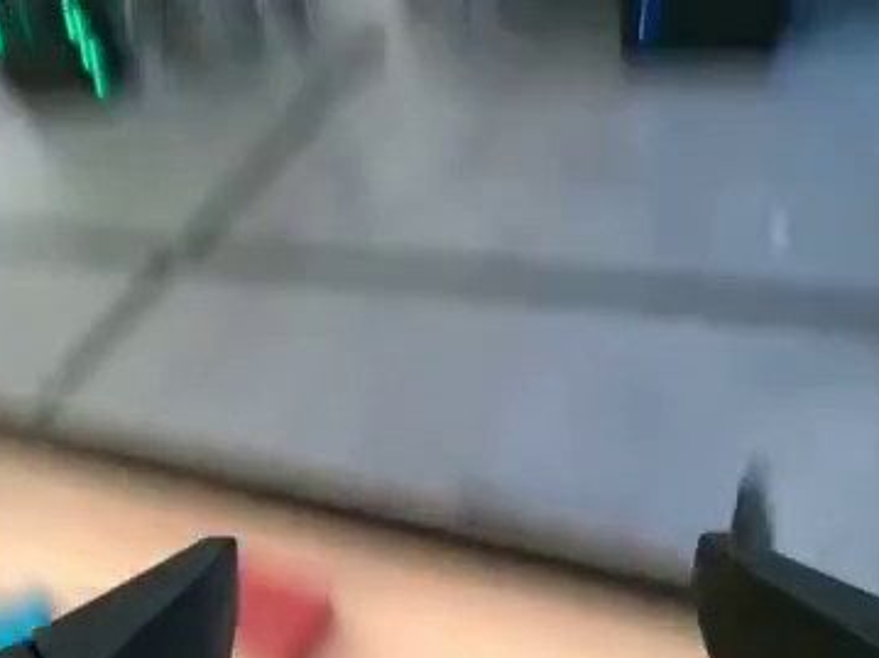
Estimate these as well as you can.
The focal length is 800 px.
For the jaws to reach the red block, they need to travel 6.7 centimeters left, 16.4 centimeters down and 24.2 centimeters forward.
